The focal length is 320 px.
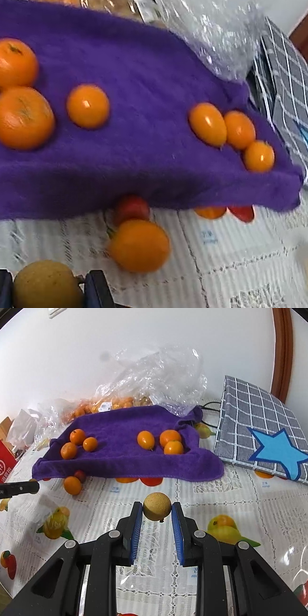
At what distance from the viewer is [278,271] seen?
0.271 m

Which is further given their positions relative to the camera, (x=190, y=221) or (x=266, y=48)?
(x=266, y=48)

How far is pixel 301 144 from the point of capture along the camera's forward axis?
0.427 m

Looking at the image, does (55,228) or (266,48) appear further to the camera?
(266,48)

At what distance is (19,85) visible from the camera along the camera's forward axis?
0.210 m

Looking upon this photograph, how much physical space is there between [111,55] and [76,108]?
0.427 ft

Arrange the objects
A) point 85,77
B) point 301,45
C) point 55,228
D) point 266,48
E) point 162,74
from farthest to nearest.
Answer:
1. point 301,45
2. point 266,48
3. point 162,74
4. point 85,77
5. point 55,228

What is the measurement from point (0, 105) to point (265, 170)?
0.809 feet

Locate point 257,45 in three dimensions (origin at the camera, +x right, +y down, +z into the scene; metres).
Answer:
(0.147, -0.145, 0.408)

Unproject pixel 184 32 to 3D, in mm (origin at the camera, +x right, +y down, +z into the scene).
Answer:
(46, -148, 383)

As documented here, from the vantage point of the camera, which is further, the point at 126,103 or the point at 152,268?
the point at 126,103

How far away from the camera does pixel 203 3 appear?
39.9 centimetres

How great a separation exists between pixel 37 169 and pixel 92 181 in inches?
1.32

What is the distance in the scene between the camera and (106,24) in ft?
1.074

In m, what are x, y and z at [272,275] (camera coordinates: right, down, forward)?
(0.113, 0.100, 0.264)

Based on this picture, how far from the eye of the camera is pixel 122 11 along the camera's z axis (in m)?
0.380

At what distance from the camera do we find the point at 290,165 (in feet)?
1.060

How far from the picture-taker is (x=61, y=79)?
264mm

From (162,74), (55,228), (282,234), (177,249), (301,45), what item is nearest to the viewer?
(55,228)

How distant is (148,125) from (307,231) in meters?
0.221

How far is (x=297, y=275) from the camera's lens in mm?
288

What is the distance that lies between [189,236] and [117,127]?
0.101 m

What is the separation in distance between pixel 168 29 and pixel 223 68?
80 millimetres
